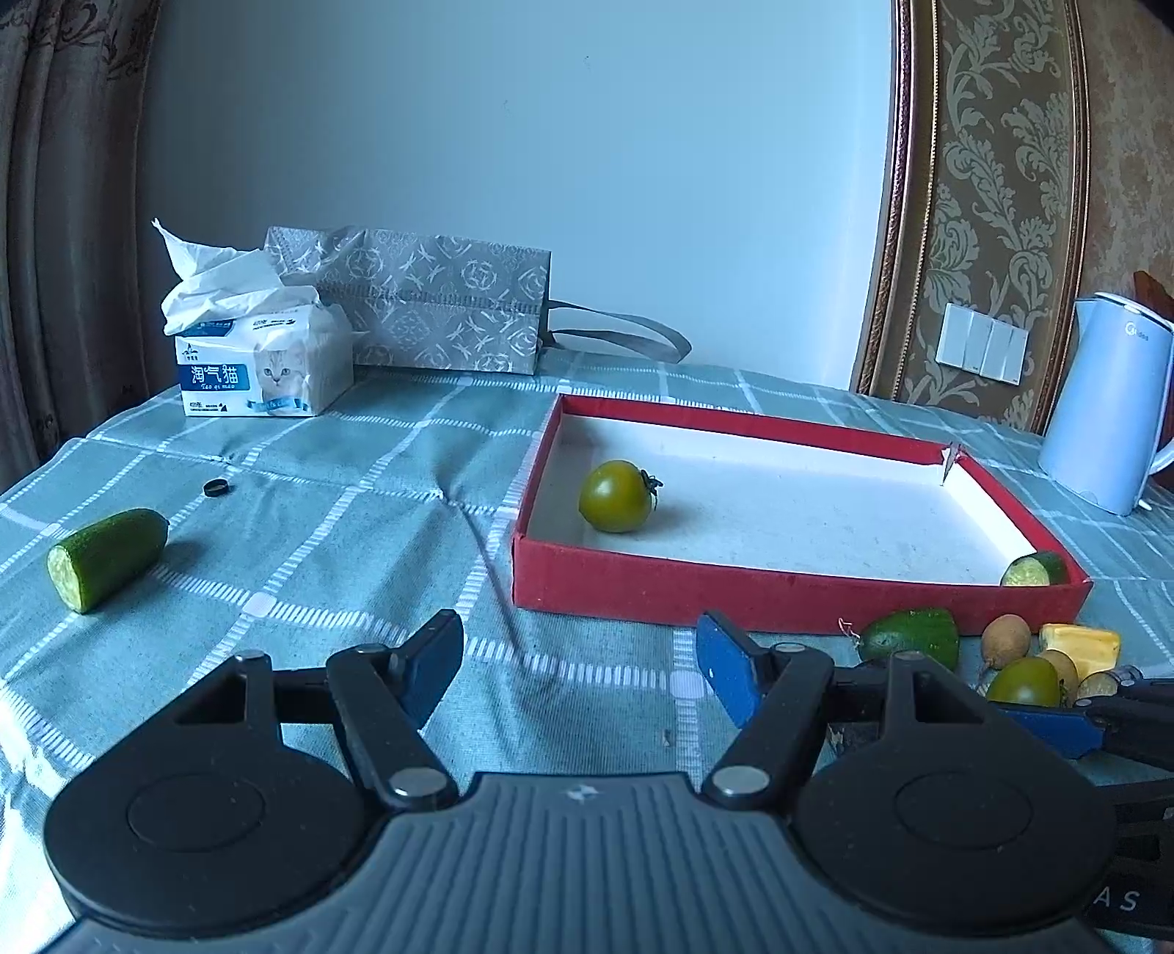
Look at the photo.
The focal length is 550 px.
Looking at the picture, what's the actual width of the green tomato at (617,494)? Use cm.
It measures about 3.6 centimeters.
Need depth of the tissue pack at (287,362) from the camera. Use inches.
The depth is 14.0 inches.
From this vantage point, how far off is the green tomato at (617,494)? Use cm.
I'd say 27.1 centimeters.
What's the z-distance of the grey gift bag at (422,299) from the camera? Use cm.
Looks like 47.6 centimeters.
